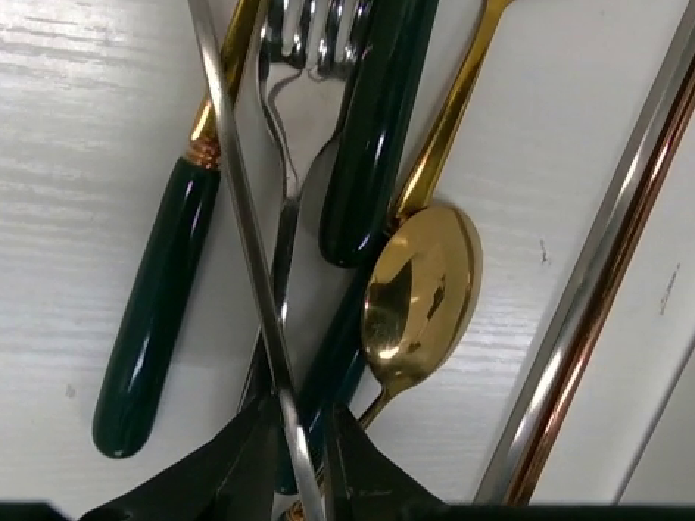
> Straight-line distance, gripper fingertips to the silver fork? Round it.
about 9 cm
